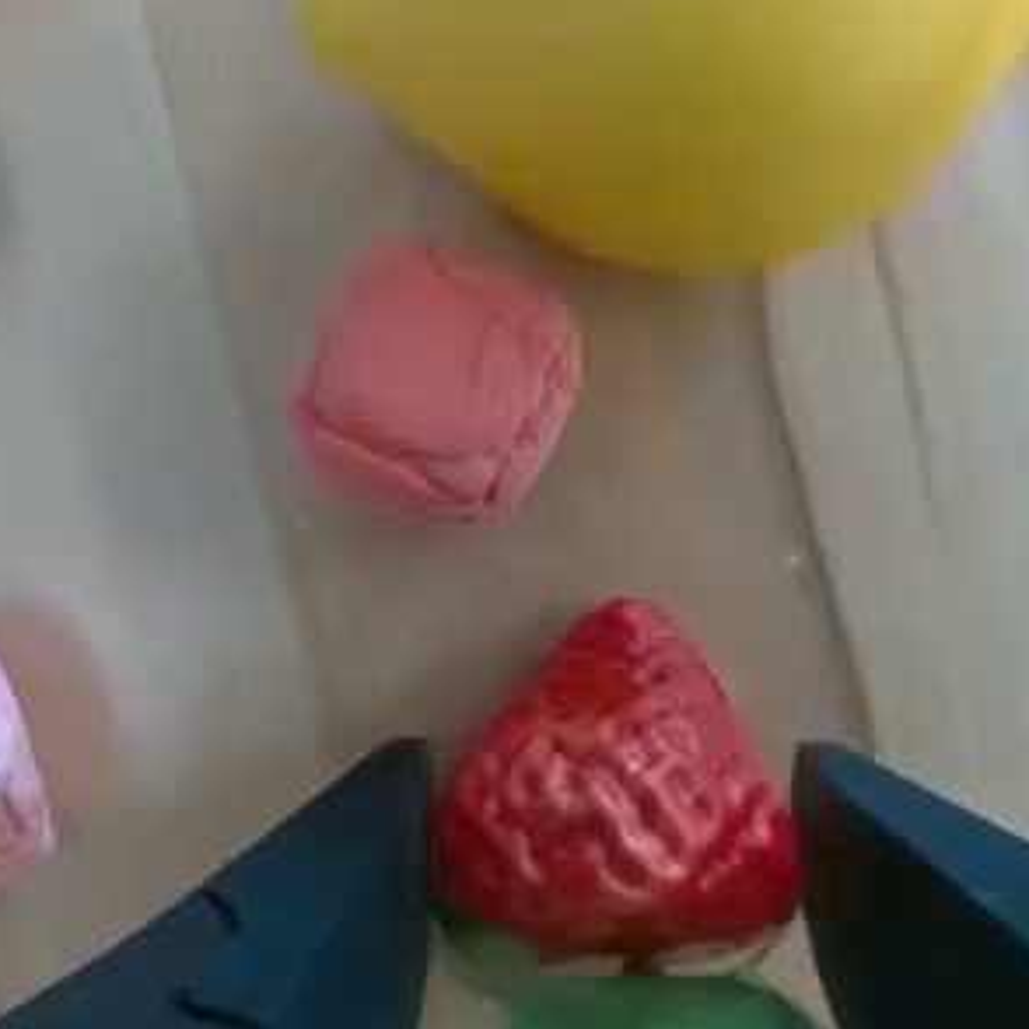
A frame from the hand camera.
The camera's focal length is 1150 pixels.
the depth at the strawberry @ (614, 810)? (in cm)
9.0 cm
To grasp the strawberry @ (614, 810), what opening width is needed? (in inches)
1.2 in
